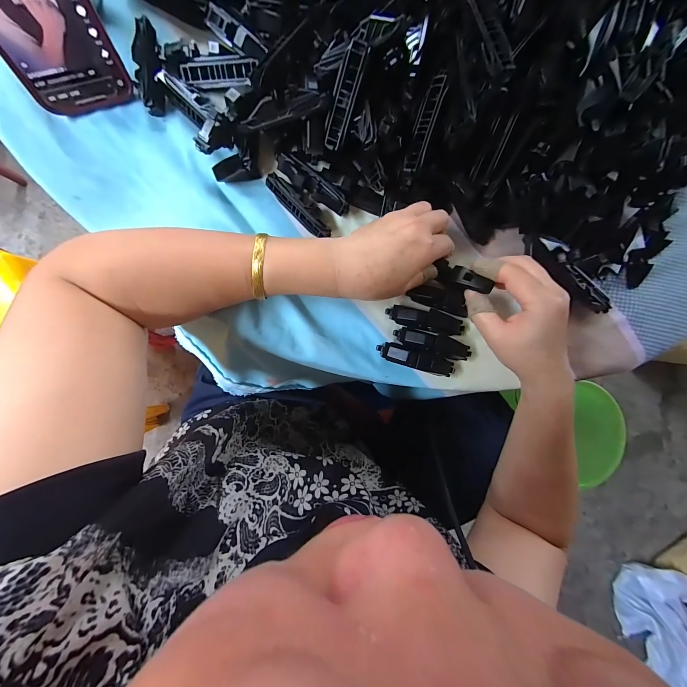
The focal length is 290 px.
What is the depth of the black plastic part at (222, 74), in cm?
26.4
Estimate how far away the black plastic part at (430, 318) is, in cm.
29.7
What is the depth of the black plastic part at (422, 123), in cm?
25.1
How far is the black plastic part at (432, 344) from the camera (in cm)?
29.4
